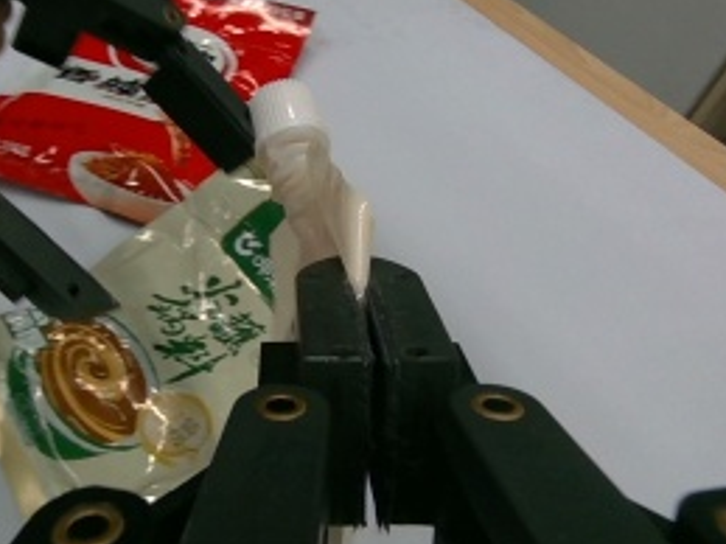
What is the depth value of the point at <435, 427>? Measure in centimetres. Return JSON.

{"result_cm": 7.8}

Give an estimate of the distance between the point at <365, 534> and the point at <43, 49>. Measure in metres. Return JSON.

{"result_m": 0.204}

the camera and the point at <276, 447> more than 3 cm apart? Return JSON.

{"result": true}

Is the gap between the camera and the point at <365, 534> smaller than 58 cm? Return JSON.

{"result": true}

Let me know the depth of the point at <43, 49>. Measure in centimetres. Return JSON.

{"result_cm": 17.7}

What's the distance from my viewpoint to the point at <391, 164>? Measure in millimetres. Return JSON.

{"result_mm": 378}

